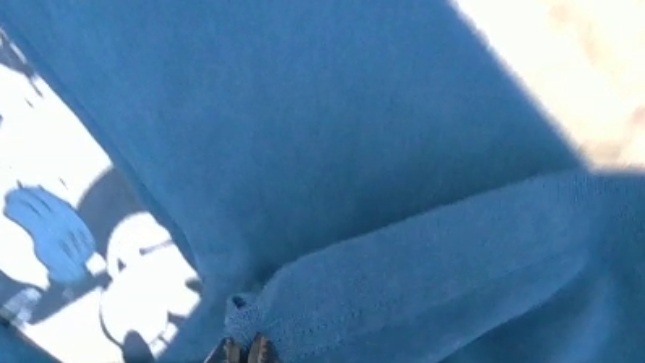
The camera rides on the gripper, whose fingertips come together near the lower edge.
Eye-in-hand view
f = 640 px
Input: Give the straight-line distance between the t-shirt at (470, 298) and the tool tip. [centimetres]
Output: 6.7
